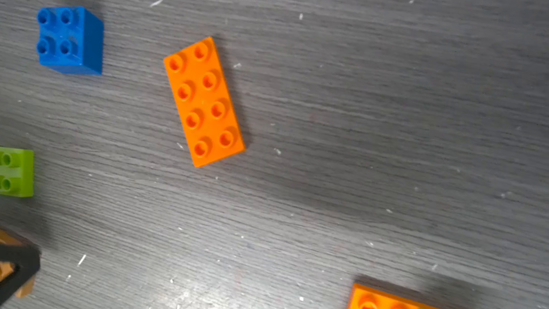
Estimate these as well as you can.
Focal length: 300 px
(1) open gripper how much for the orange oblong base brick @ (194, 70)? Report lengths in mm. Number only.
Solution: 32
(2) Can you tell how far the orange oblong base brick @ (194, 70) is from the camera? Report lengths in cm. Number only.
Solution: 17.4
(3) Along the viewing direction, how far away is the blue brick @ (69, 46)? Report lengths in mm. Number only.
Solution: 176
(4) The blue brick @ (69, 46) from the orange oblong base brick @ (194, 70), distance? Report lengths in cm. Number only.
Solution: 7.5
